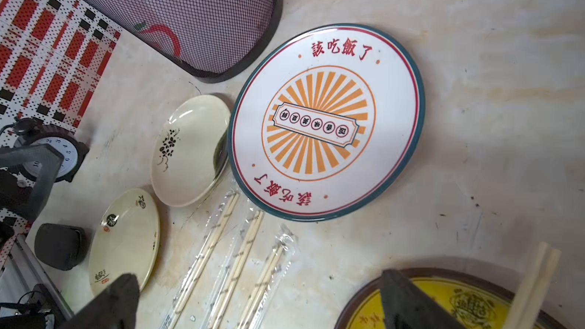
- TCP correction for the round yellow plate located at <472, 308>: right: 14.1cm and down: 7.1cm
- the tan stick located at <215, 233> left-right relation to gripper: left
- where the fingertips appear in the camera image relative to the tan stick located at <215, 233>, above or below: below
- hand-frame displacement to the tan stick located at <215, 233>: left: 5.0cm, down: 12.5cm and forward: 16.1cm
